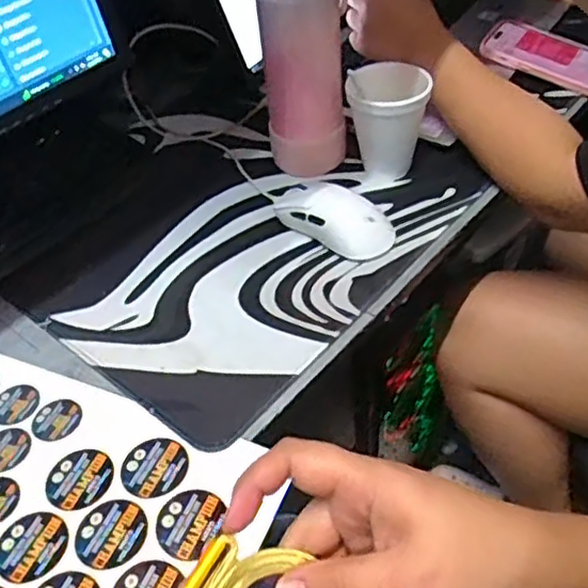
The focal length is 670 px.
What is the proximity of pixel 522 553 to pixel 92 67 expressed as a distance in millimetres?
601

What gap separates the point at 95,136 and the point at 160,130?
2.99 inches

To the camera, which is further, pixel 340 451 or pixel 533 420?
pixel 533 420

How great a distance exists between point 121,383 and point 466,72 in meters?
0.437

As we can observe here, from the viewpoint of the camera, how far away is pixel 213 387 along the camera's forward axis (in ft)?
1.655

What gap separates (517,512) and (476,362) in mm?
453

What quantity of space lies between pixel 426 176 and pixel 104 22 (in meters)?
0.354

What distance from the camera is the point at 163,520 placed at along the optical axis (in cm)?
43.5

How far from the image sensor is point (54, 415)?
50.1cm

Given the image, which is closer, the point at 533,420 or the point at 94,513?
the point at 94,513

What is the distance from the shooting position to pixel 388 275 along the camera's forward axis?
0.582m

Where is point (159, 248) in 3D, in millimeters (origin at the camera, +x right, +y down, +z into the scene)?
(-126, -43, 626)

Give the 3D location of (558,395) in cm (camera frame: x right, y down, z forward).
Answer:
(27.9, 10.7, 71.1)

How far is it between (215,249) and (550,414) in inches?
16.44

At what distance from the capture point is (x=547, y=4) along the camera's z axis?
0.920 metres

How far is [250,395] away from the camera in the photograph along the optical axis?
1.633 feet

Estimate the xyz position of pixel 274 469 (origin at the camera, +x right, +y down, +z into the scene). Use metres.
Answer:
(-0.008, 0.076, 0.292)

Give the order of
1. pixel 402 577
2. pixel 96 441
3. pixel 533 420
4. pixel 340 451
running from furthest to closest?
pixel 533 420 > pixel 96 441 > pixel 340 451 > pixel 402 577

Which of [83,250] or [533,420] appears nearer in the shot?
[83,250]

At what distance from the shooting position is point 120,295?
23.04 inches

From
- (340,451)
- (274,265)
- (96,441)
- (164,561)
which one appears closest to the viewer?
(340,451)

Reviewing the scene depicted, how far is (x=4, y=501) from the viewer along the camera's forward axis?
0.454m

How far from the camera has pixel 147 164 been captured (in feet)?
2.347
